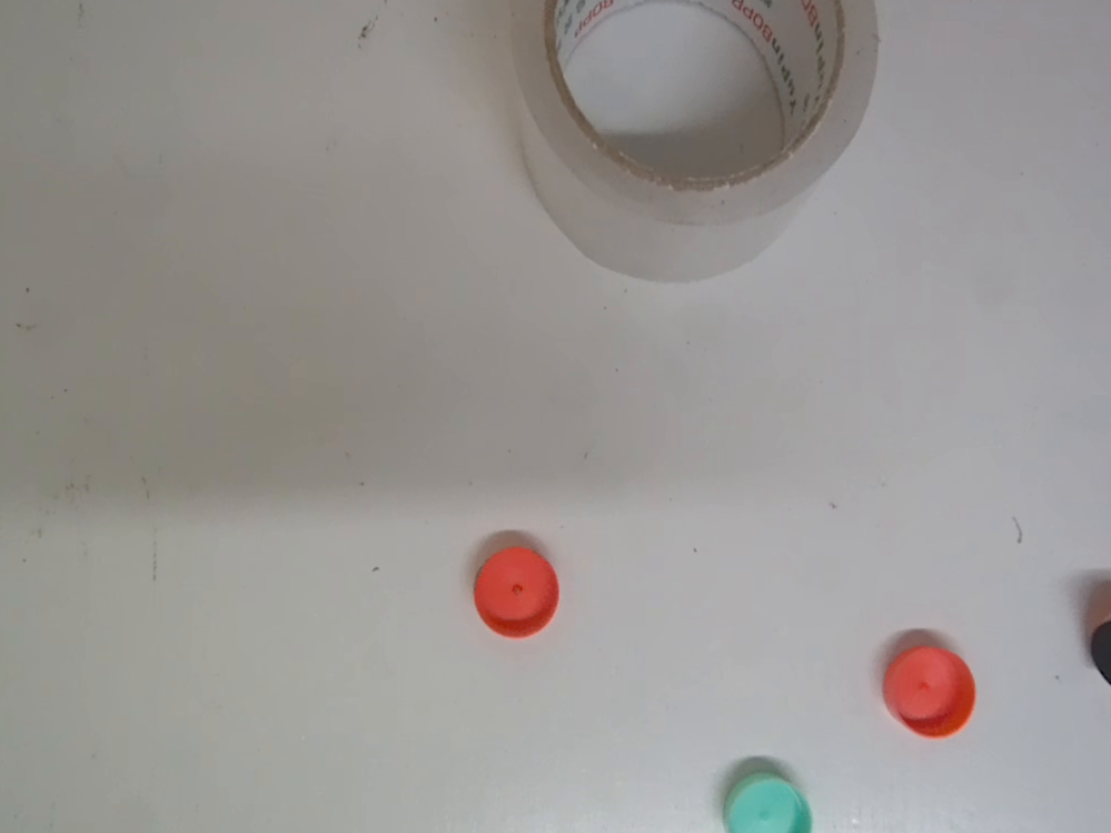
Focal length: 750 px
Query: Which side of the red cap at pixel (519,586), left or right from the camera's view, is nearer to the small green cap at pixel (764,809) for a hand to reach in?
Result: Right.
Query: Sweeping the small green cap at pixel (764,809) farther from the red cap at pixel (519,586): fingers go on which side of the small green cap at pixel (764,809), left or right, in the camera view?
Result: Left.
